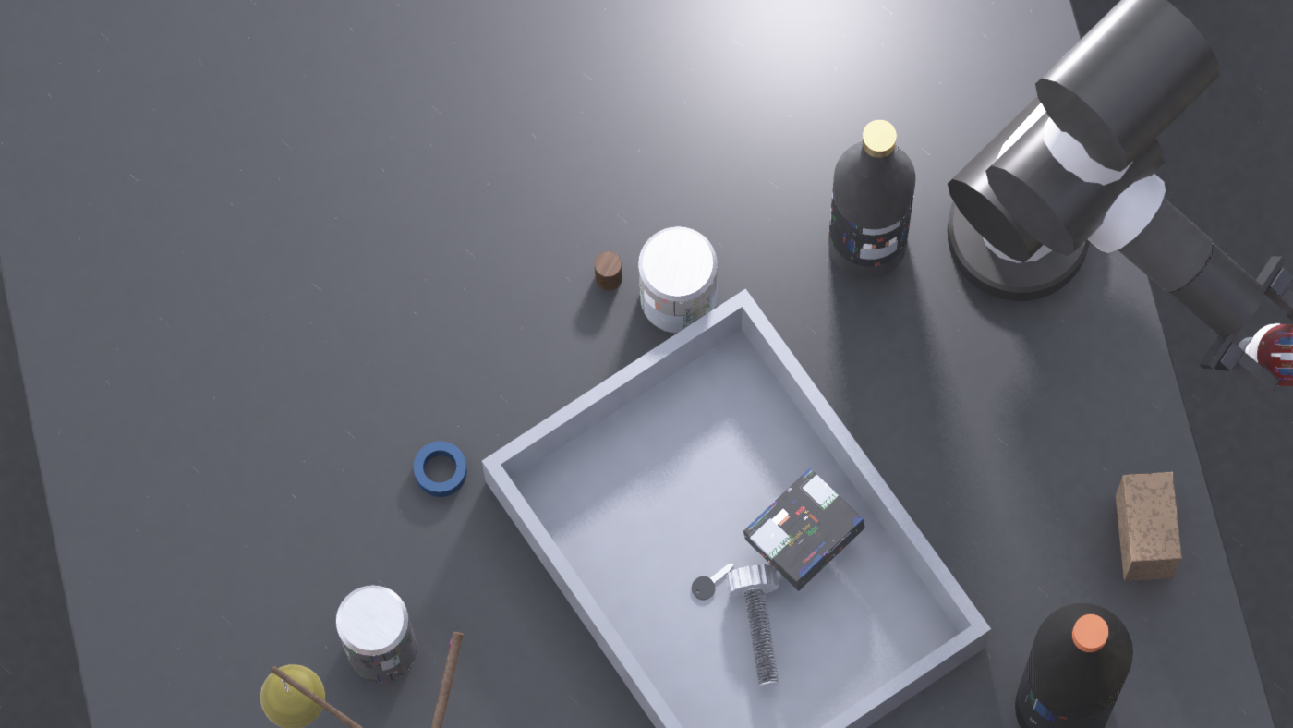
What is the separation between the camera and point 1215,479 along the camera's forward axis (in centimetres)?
485.9

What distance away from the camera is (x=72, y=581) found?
3910 millimetres

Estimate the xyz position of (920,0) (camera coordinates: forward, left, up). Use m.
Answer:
(4.068, -0.270, 0.359)

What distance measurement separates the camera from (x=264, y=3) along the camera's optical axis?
4078mm

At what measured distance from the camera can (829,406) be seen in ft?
12.698

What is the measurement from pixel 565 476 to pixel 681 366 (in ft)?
0.504

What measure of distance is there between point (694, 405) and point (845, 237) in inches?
8.66

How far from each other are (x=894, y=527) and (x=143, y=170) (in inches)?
32.20

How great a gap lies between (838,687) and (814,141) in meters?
0.545

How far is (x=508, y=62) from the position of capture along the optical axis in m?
4.056

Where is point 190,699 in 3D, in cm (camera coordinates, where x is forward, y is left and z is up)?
(387.5, 42.9, -31.6)

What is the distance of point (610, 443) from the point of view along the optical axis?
12.920 ft

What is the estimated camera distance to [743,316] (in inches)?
154.36

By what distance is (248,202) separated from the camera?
401.8 cm
